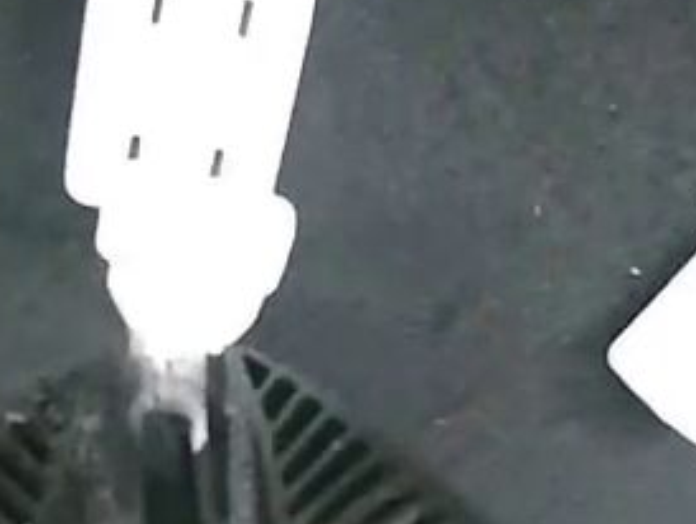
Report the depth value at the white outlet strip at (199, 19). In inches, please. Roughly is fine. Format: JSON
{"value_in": 6}
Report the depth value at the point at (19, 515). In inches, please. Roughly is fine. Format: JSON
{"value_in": 4}
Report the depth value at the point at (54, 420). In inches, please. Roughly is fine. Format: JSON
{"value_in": 5}
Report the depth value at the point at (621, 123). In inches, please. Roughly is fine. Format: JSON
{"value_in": 8}
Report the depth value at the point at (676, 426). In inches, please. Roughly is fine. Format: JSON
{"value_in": 8}
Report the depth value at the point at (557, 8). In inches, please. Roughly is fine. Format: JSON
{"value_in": 7}
